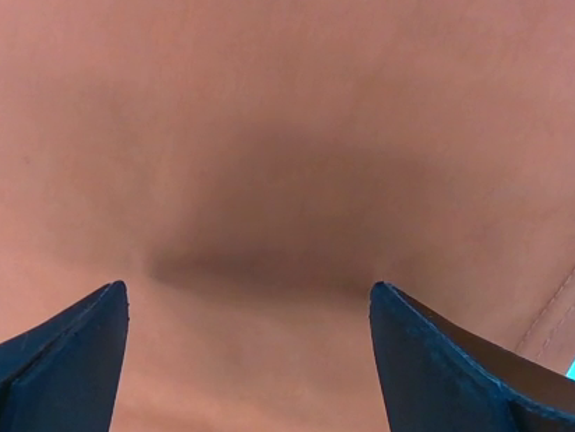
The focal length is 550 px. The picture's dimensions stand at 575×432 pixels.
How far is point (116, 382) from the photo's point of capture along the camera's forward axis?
0.438ft

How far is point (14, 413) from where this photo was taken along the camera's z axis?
0.076 metres

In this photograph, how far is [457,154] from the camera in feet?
0.452

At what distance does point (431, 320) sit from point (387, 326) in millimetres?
20

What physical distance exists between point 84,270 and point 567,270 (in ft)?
0.450

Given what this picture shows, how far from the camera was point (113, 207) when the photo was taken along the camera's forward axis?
15.2cm

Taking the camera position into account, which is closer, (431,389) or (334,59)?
(431,389)

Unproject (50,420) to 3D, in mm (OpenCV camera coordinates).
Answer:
(-40, 35, 90)

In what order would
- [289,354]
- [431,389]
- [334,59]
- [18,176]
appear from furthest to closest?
[289,354] > [18,176] > [334,59] > [431,389]

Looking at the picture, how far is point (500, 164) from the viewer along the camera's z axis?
5.43 inches

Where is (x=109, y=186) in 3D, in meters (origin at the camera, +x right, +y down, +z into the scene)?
(-0.049, -0.008, 0.149)

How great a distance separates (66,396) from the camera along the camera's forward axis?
0.097 m

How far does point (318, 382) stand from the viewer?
176 millimetres

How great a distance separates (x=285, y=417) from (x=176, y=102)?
111mm

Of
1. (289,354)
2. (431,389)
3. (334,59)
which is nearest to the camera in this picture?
(431,389)

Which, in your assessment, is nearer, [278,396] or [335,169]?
[335,169]

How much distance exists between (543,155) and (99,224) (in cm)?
11.9

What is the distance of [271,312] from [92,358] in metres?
0.063

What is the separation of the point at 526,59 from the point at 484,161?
25mm

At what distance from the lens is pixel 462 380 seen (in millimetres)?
86

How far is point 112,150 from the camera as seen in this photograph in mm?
144

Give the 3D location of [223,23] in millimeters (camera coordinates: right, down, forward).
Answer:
(-15, -44, 127)
